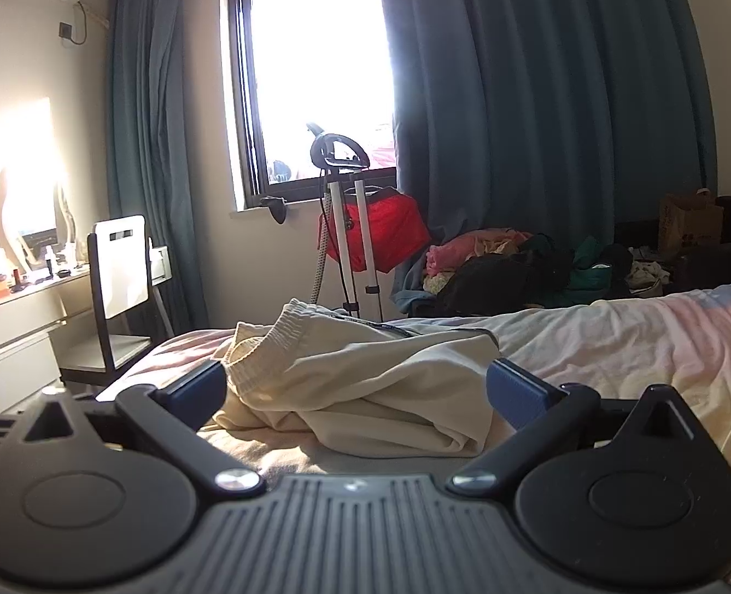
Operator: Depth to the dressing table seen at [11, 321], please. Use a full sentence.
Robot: The range from the camera to the dressing table seen at [11, 321] is 90.7cm.
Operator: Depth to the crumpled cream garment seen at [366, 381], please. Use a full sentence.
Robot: The range from the camera to the crumpled cream garment seen at [366, 381] is 45.0cm.
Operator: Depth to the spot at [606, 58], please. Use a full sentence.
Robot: The range from the camera to the spot at [606, 58] is 129.9cm.
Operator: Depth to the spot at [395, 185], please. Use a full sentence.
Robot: The range from the camera to the spot at [395, 185] is 169.0cm.
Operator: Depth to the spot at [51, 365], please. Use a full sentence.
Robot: The range from the camera to the spot at [51, 365] is 105.4cm.
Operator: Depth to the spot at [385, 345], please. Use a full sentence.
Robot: The range from the camera to the spot at [385, 345] is 49.6cm.
